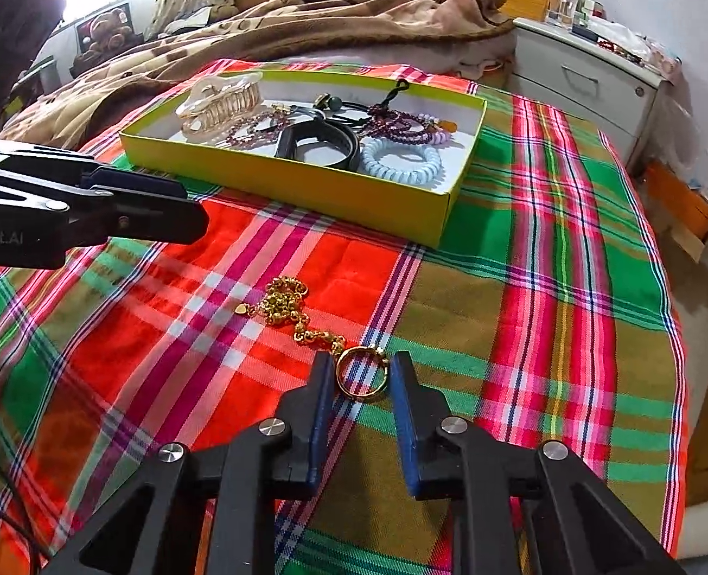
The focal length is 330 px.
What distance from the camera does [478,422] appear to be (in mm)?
112

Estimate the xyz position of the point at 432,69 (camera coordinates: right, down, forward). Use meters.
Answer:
(0.174, -0.486, 0.615)

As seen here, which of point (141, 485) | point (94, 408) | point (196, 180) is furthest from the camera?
point (196, 180)

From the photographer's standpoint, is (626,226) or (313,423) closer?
(313,423)

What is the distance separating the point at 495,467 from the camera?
0.06m

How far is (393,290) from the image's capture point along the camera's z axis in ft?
0.49

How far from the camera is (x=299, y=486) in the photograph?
68 millimetres

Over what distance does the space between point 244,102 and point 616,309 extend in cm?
32.0

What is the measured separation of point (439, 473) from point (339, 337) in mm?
77

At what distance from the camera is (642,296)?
0.14 metres

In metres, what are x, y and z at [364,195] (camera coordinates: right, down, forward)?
(0.005, -0.044, 0.156)

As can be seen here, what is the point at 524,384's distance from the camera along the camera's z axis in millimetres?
120

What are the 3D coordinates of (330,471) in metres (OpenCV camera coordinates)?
(-0.008, 0.064, 0.103)

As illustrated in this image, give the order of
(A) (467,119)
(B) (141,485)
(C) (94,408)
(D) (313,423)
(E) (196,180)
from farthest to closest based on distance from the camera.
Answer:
(A) (467,119) → (E) (196,180) → (C) (94,408) → (D) (313,423) → (B) (141,485)

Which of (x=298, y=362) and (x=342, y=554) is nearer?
(x=342, y=554)

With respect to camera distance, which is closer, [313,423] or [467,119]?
[313,423]

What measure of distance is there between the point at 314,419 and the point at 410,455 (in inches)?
1.06

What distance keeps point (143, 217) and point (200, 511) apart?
0.329 feet

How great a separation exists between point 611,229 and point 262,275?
0.22 metres

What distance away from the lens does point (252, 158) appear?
16.8 cm

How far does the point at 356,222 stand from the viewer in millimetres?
174

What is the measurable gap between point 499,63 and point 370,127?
2.623ft

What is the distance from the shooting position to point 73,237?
80mm
